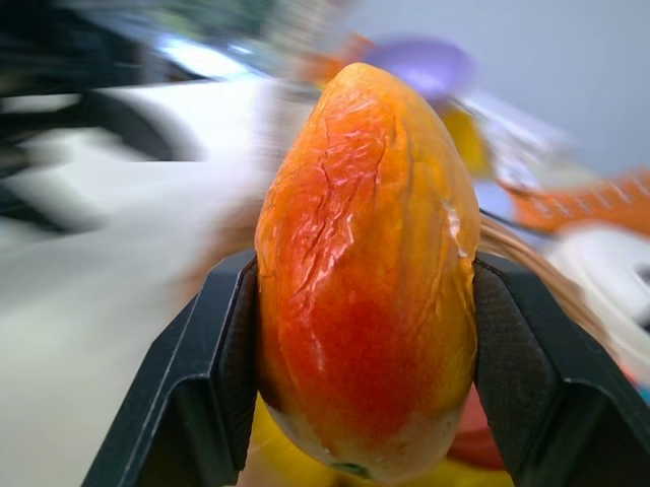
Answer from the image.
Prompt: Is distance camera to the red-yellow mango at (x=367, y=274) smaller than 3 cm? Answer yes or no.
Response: no

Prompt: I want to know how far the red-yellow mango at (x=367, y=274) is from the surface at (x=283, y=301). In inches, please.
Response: Straight line: 0.6 in.

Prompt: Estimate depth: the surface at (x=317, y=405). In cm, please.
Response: Maybe 6.7 cm.

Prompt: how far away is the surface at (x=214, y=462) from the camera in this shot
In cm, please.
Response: 6.4 cm or so.

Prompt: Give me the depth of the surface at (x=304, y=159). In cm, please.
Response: Somewhere near 8.2 cm.

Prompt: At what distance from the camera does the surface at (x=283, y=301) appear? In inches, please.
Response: It's roughly 2.8 in from the lens.

